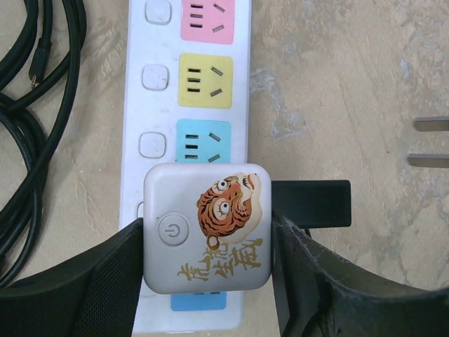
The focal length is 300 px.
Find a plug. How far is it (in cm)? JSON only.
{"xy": [40, 60], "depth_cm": 19.1}
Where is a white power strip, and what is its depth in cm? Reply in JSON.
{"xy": [189, 34], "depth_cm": 18.8}
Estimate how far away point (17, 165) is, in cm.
19.8
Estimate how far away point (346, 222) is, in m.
0.158
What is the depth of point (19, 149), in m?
0.198
